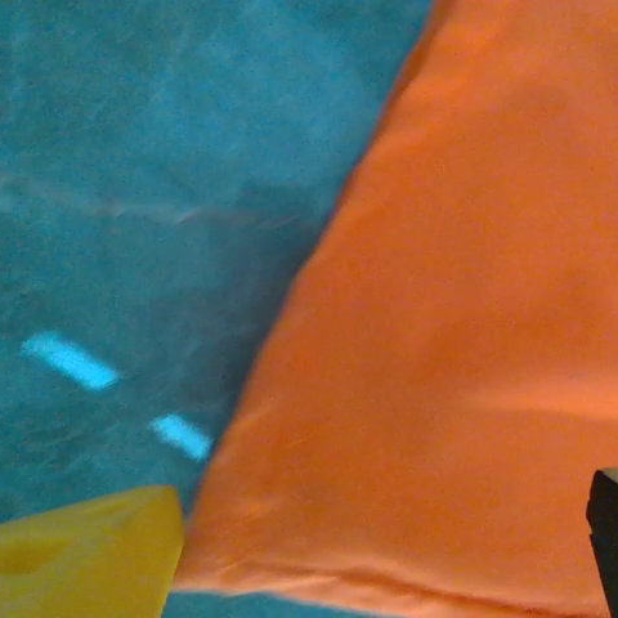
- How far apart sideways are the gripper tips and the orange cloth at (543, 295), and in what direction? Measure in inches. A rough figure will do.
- Just about 2 inches right.
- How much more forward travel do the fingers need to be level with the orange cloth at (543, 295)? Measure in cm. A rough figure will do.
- Something like 9 centimeters.
